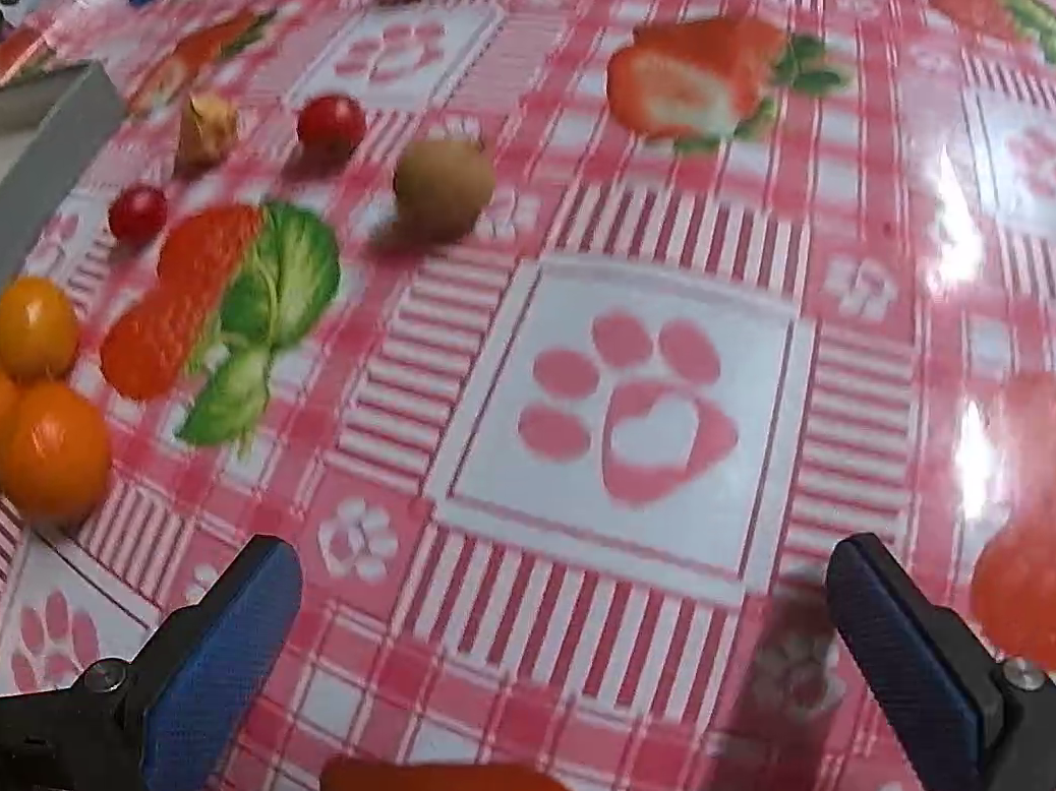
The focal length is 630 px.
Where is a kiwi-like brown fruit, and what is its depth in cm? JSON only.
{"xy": [444, 180], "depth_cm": 15.3}
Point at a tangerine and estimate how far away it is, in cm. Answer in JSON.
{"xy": [54, 460], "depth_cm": 12.2}
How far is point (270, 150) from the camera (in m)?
0.20
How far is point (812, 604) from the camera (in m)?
0.11
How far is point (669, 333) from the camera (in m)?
0.14
